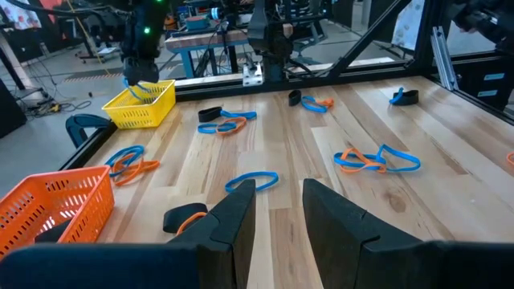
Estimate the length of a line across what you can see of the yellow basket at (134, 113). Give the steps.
True span ≈ 15.8 cm
Edge pixels: (103, 109), (175, 102)
Span in pixels = sqrt((175 - 103)^2 + (109 - 102)^2) = 72 px
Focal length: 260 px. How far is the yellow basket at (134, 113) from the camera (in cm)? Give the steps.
Depth = focal length * true span / span in pixels = 260 * 15.8 / 72 = 57.1 cm
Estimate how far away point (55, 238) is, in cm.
29.5
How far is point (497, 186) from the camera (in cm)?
31.3
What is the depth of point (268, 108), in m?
0.57
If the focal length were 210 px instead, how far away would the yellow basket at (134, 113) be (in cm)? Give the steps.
Depth = focal length * true span / span in pixels = 210 * 15.8 / 72 = 46.1 cm
